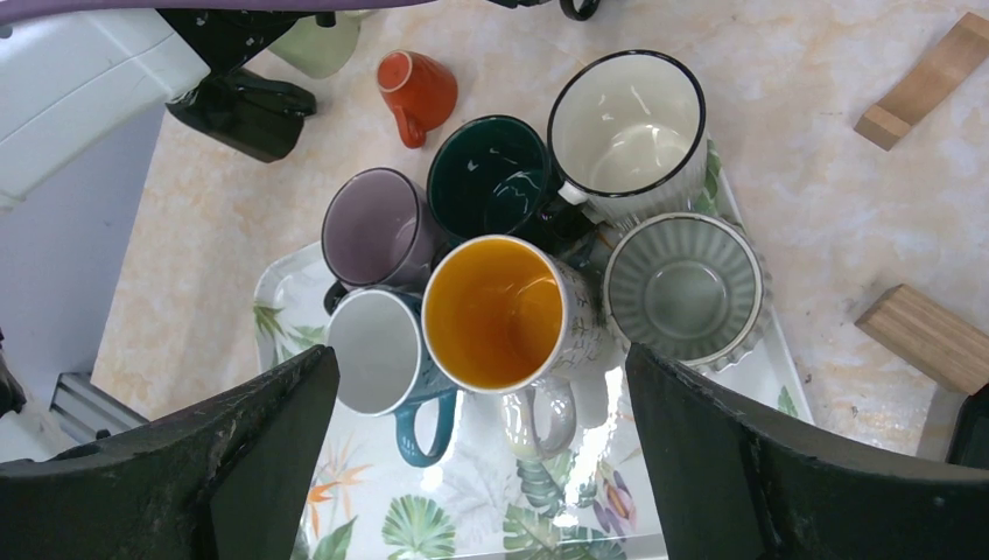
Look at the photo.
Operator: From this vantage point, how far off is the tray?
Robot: 0.392 m
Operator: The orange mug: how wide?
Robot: 0.067 m
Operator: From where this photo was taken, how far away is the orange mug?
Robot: 0.424 m
